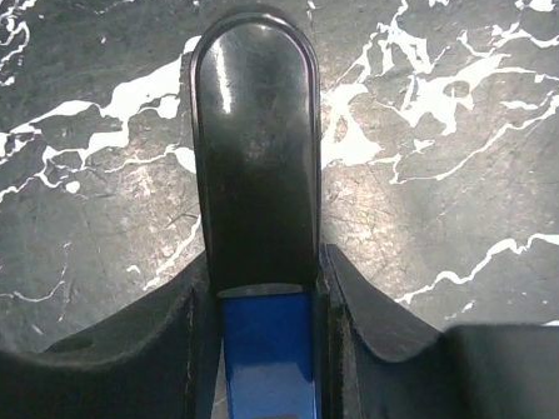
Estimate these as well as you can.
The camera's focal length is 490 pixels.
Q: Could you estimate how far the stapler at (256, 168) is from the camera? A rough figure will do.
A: 11 cm
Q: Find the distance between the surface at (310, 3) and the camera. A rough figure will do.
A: 16 cm
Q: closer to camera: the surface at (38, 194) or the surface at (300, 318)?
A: the surface at (300, 318)
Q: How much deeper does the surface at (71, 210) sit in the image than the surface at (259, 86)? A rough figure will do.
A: 7 cm
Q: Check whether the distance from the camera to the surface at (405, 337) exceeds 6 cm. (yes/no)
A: yes
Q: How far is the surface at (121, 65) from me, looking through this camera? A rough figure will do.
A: 17 cm
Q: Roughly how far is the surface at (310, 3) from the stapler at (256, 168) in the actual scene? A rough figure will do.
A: 9 cm
